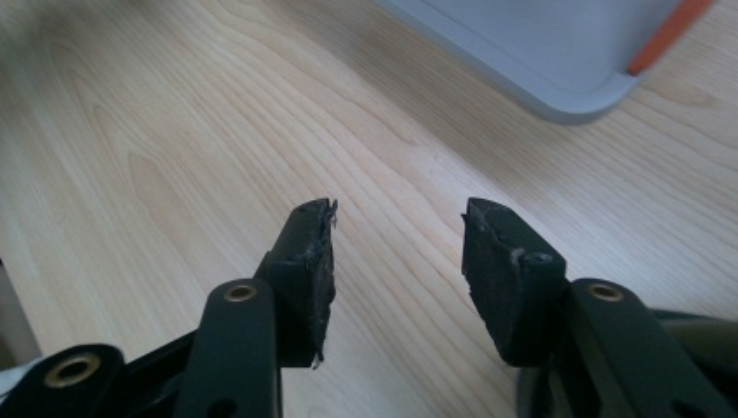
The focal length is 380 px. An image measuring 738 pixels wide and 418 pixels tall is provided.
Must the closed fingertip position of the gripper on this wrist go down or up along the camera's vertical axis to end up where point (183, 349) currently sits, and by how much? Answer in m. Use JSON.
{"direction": "down", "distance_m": 0.018}

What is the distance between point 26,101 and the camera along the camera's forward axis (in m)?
0.30

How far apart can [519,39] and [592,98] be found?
45 mm

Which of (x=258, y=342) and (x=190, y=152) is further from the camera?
(x=190, y=152)

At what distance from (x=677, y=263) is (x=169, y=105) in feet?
0.96

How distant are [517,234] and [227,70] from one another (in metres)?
0.23

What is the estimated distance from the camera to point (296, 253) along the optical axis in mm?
75

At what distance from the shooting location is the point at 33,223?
0.27m

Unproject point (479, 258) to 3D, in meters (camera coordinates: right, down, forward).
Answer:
(0.027, 0.012, 0.092)

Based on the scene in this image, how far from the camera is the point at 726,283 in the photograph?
0.14m

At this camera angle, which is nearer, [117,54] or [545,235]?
[545,235]

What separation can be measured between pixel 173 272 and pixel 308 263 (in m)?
0.18

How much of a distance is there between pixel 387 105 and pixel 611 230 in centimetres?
12.2

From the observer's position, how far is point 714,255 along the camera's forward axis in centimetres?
14.7

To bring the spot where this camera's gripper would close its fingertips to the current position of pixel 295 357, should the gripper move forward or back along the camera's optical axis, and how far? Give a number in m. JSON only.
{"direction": "back", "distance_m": 0.034}

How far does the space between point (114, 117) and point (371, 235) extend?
21.5 centimetres

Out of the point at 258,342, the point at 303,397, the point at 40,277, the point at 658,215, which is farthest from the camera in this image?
the point at 40,277

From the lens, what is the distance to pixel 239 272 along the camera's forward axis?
0.21m

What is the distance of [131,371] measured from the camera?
6.2 cm

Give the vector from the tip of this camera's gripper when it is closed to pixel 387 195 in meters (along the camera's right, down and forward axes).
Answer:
(0.001, -0.013, 0.081)

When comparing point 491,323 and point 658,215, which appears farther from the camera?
point 658,215

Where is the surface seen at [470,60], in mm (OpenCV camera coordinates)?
(51, -74, 189)

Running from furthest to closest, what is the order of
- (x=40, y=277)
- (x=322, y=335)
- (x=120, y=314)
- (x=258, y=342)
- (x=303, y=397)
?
(x=40, y=277) > (x=120, y=314) > (x=303, y=397) > (x=322, y=335) > (x=258, y=342)

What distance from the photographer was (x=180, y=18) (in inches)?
10.65

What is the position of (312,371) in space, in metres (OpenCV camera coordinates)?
(-0.027, 0.080, 0.185)

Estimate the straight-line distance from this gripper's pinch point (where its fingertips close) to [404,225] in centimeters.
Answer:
7.5

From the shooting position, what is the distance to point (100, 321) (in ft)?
0.77
